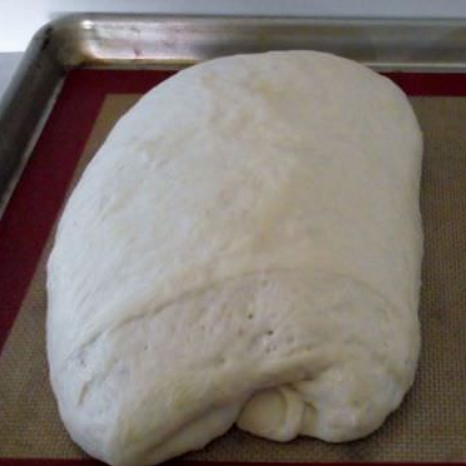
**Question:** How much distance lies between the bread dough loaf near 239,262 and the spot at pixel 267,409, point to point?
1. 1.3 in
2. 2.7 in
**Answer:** 2

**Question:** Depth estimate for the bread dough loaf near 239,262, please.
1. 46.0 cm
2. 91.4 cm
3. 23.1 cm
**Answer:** 1

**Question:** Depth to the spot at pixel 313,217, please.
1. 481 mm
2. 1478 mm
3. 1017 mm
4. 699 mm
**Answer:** 1

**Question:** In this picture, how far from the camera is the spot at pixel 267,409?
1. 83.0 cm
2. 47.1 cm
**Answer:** 2

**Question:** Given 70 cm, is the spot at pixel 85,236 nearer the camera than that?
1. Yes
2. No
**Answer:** 1

